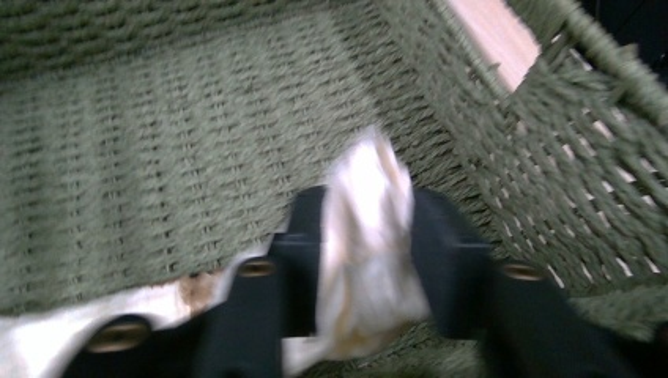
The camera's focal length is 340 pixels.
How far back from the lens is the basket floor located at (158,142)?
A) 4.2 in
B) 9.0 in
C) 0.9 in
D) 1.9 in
B
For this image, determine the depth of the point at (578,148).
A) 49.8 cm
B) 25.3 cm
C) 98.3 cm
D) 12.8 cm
D
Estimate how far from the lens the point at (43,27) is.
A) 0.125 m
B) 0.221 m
B
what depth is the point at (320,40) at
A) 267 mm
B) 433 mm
A
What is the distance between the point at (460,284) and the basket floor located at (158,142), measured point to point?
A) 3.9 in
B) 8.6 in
B
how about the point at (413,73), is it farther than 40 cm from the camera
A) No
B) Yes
A
